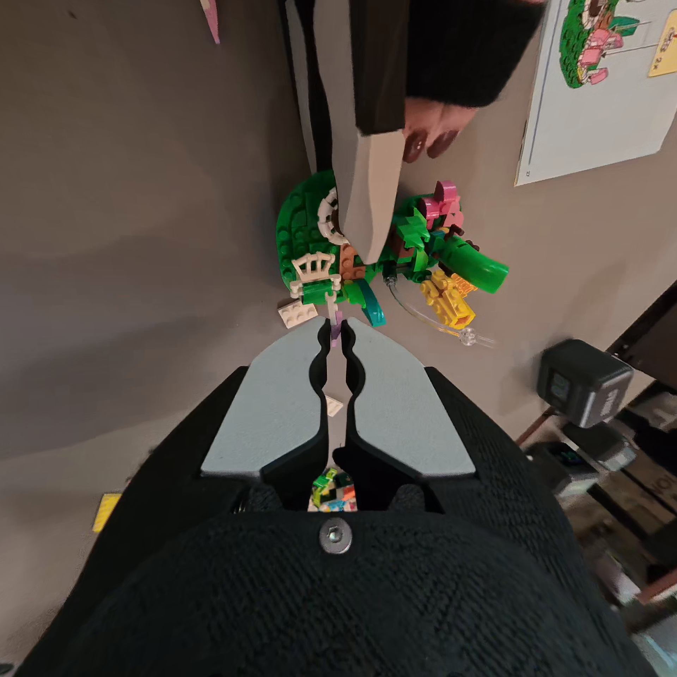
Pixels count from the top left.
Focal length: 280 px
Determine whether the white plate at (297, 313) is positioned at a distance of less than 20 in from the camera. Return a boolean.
True
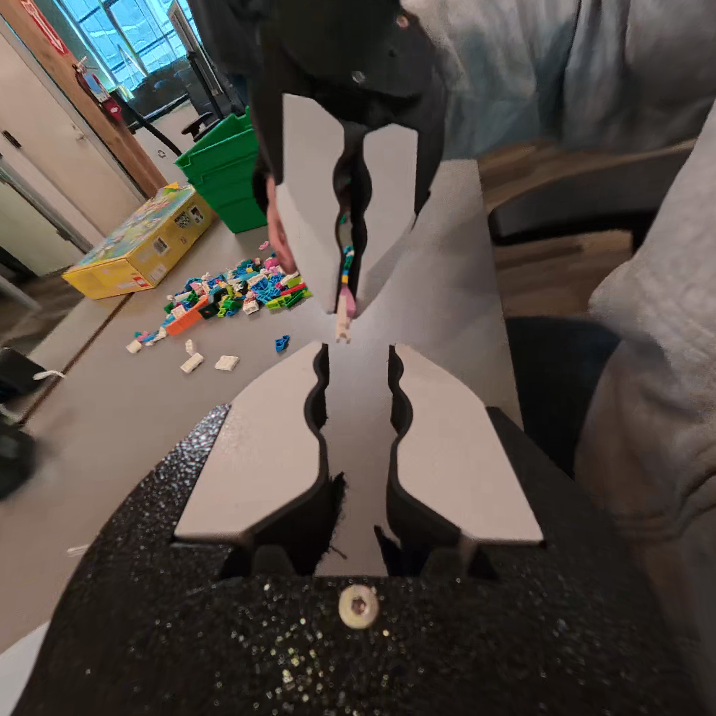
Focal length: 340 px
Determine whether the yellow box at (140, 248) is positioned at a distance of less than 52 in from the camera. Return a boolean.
True
